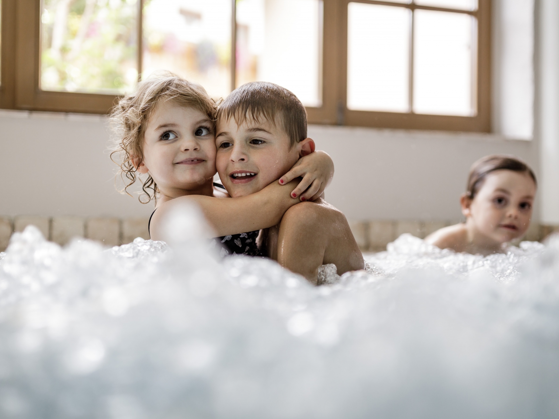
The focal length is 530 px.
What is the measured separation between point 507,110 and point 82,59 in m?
2.56

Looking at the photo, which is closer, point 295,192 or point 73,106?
point 295,192

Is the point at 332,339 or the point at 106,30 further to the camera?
the point at 106,30

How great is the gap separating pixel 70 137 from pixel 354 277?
1629mm

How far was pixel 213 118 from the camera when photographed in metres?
1.26

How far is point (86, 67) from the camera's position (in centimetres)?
344

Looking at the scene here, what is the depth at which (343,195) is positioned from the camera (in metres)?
2.42

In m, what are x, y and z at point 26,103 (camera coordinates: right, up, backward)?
(-1.06, 0.44, -2.23)

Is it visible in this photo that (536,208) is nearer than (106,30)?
Yes

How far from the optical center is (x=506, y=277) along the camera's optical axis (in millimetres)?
1023

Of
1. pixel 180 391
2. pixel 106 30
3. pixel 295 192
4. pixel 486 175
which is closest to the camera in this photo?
pixel 180 391

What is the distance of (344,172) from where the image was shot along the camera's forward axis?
2.41 meters

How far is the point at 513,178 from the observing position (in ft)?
6.32

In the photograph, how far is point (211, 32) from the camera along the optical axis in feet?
12.7

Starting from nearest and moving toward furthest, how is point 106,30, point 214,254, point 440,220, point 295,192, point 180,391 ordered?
point 180,391 < point 214,254 < point 295,192 < point 440,220 < point 106,30

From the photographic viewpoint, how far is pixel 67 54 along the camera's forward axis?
3.32 meters

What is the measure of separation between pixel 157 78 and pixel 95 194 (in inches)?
37.0

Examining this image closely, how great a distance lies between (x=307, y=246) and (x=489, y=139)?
1837 mm

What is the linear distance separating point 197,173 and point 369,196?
137 cm

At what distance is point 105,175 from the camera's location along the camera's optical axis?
216cm

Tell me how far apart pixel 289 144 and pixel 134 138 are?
412mm

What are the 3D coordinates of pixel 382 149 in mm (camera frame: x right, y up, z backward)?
(477, 275, -2451)

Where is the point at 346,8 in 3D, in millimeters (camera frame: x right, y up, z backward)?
(323, 965, -2550)
